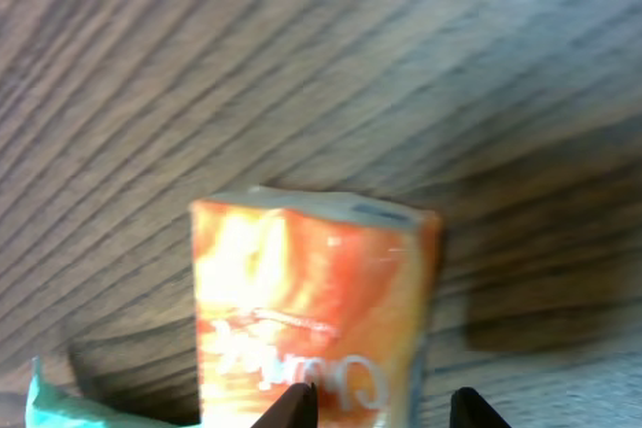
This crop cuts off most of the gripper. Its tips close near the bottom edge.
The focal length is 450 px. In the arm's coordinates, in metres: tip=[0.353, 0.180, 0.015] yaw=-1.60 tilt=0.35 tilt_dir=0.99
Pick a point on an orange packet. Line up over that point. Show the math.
Orange packet: pixel (313, 259)
Where the gripper would land: (385, 408)
Error right in the picture: about -0.014 m
Error up in the picture: about 0.033 m
Picture right, in the arm's axes = (cos(yaw), sin(yaw)) = (cos(-1.60), sin(-1.60)) = (-0.029, -1.000)
Picture up, in the arm's axes = (-sin(yaw), cos(yaw)) = (1.000, -0.029)
Move = error right * picture right + error up * picture up = -0.014 * (-0.029, -1.000) + 0.033 * (1.000, -0.029) = (0.033, 0.013) m
Goal = tip + move = (0.353, 0.180) + (0.033, 0.013) = (0.386, 0.193) m
Length of the move = sqrt(0.033^2 + 0.013^2) = 0.035 m
Lined up before moving (within 0.02 m)? 0.035 >= 0.02, so no
